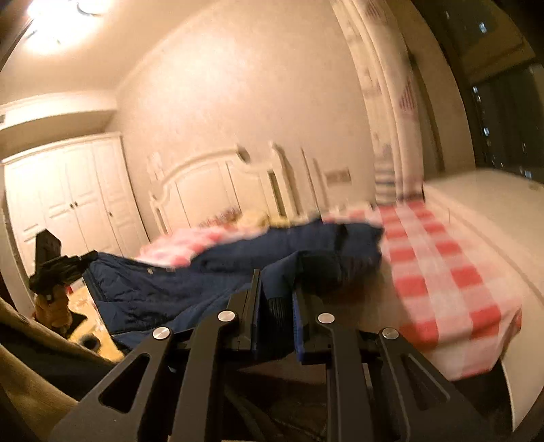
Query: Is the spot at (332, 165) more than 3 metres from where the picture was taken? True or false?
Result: False.
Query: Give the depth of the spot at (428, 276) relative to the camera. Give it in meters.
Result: 0.3
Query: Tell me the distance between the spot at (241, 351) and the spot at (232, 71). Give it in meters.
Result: 1.9
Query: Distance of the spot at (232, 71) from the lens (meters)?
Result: 1.4
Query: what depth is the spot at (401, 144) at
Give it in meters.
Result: 0.6
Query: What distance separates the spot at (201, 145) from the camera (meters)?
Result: 1.7
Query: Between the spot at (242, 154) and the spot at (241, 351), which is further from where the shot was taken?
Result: spot at (242, 154)
